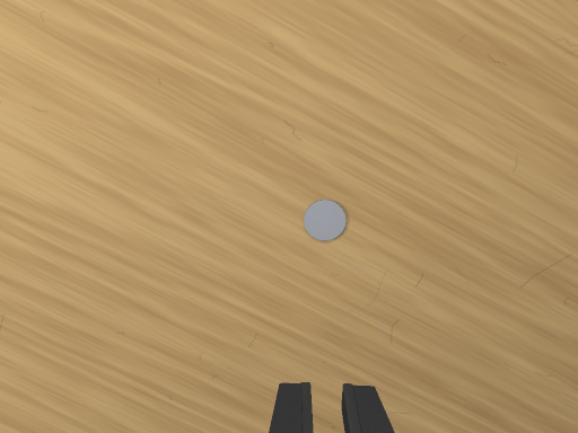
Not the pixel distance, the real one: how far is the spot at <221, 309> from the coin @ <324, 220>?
7.7 cm
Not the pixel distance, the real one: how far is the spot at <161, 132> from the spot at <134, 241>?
6.2 cm
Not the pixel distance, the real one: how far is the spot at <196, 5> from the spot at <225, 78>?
3.6 cm
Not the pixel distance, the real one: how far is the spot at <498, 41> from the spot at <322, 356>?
18.8 cm
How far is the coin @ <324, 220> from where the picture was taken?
27.5 cm
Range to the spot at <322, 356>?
29.9 cm
